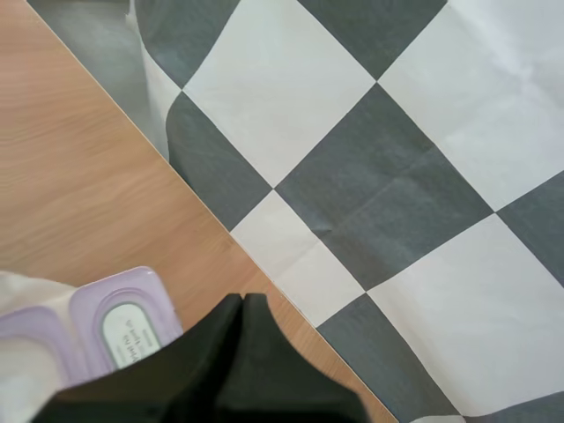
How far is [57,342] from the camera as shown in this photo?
20.6cm

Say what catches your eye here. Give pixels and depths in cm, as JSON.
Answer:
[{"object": "lid", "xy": [124, 325], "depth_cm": 23.3}]

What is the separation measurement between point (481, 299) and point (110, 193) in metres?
0.380

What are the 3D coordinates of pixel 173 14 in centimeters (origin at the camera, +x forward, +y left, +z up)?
(36.6, 12.0, 21.7)

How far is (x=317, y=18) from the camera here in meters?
0.307

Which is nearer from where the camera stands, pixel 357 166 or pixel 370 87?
pixel 370 87

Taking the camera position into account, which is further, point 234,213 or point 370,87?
point 234,213

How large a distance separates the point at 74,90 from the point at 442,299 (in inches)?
18.52

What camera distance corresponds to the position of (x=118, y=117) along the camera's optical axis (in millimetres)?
417

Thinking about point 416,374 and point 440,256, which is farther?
point 416,374

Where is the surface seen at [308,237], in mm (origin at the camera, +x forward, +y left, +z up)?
(384, -28, -25)

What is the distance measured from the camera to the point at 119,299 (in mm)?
236

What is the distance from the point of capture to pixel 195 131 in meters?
0.402

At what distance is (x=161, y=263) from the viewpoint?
1.148ft

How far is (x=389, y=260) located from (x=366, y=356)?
129mm

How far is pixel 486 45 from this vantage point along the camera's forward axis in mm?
254

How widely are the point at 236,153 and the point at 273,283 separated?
0.159 meters

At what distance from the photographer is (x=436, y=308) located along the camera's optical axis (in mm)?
332
